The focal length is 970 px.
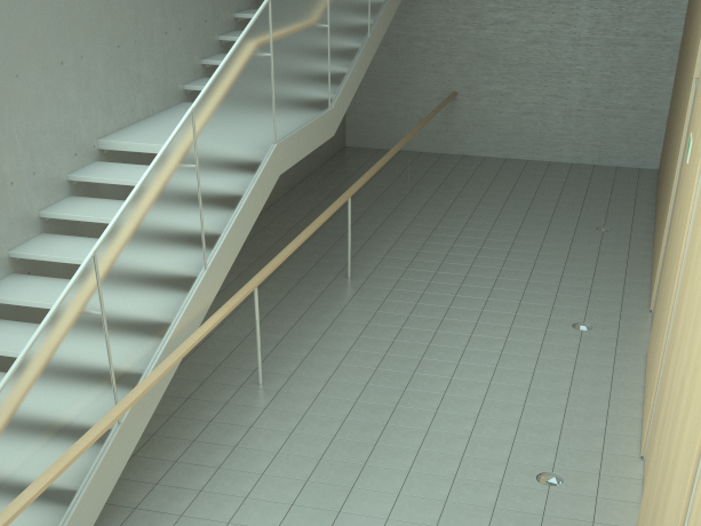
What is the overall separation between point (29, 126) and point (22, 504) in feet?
12.6

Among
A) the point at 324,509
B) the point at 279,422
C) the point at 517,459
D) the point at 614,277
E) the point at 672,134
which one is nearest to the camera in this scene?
the point at 324,509

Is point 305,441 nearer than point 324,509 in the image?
No

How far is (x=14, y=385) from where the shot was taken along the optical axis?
4.85m

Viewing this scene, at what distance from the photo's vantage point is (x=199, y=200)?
6.96 metres

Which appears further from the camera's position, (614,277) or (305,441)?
(614,277)

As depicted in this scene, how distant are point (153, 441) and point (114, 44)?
11.8 feet

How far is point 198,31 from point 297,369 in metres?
3.98

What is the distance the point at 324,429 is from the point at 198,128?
7.21ft

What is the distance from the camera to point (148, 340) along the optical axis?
6.26m

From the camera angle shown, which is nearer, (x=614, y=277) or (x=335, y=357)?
(x=335, y=357)

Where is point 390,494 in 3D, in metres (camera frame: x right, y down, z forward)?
(0.26, 1.50, 6.37)

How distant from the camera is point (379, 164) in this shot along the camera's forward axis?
37.2ft

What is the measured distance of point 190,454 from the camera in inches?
271

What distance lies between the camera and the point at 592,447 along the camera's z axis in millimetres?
7012

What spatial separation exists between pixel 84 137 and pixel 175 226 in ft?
7.61

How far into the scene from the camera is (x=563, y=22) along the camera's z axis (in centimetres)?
1490

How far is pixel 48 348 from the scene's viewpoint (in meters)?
5.15

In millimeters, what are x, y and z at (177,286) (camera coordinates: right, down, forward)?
(-1134, 163, 6672)

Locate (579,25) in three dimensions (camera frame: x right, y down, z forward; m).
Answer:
(3.14, -3.08, 14.85)

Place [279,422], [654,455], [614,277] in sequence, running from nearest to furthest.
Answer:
[654,455] → [279,422] → [614,277]

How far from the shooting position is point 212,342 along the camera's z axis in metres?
8.83

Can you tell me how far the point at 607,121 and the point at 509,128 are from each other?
1403mm
